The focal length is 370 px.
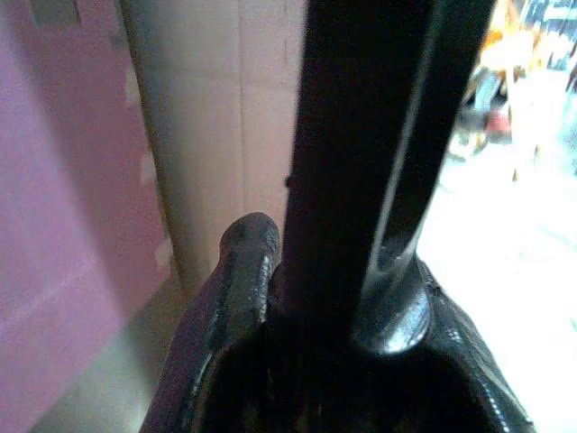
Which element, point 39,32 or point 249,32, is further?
point 249,32

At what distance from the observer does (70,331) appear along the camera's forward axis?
1.338ft

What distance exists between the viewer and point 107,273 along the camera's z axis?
0.45 metres

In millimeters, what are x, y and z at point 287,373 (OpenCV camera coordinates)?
(-1, 26, 60)

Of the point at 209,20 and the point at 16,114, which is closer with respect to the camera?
the point at 16,114

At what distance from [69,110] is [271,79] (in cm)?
23.8

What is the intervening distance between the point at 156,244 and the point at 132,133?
6.54 inches

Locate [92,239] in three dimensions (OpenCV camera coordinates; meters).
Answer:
(-0.222, 0.027, 0.410)

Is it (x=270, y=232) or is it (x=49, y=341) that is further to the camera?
(x=49, y=341)

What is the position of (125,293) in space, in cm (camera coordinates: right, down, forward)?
(-22.0, 10.4, 48.6)

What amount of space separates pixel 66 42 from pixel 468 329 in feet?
1.30

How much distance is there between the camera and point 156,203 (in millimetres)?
508

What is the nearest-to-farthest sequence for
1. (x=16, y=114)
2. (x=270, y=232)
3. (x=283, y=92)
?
(x=270, y=232) → (x=16, y=114) → (x=283, y=92)

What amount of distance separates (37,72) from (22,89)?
0.83 inches

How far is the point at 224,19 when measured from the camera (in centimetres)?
46.1

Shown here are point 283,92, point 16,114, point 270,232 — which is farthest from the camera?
point 283,92

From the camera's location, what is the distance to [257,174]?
22.45 inches

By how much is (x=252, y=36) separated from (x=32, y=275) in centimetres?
35.8

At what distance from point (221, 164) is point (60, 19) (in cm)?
29.4

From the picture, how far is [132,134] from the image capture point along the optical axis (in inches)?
17.25

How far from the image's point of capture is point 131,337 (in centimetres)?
52.7

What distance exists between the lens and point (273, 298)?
6.2 cm

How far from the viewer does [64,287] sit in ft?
1.27
